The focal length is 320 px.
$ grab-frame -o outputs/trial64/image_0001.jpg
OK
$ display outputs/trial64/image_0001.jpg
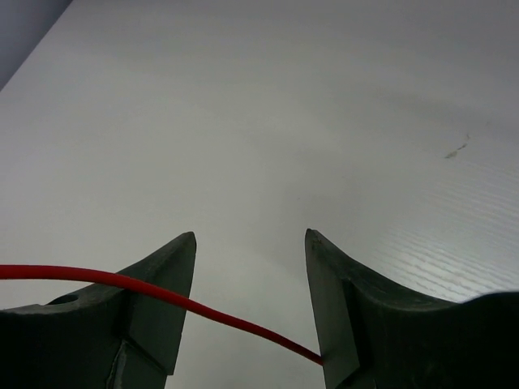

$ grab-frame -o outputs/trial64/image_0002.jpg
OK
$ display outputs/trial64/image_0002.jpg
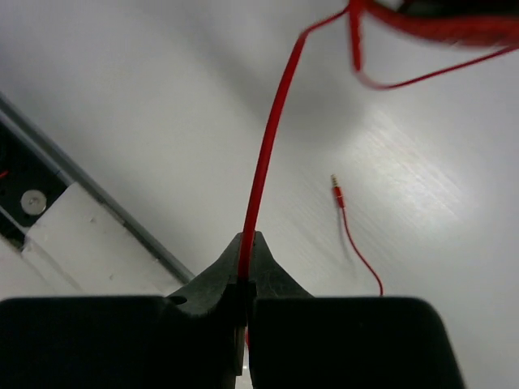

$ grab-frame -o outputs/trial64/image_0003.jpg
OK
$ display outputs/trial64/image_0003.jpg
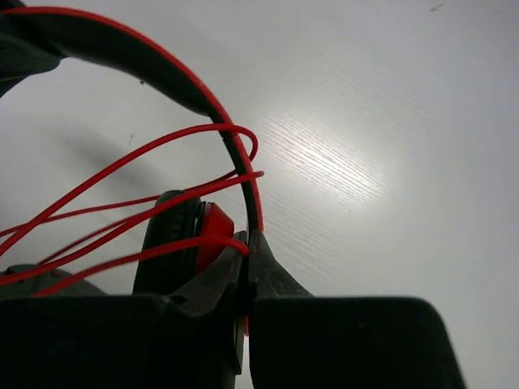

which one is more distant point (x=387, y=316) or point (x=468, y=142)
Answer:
point (x=468, y=142)
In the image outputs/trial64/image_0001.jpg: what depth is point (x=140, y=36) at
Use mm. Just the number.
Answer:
446
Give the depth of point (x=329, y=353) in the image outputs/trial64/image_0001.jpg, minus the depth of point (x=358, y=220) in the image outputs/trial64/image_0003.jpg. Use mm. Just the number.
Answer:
-262
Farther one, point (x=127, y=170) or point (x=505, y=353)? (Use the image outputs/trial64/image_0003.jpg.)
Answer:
point (x=505, y=353)
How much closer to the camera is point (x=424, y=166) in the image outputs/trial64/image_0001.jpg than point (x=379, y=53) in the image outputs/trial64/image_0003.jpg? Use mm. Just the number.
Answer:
121
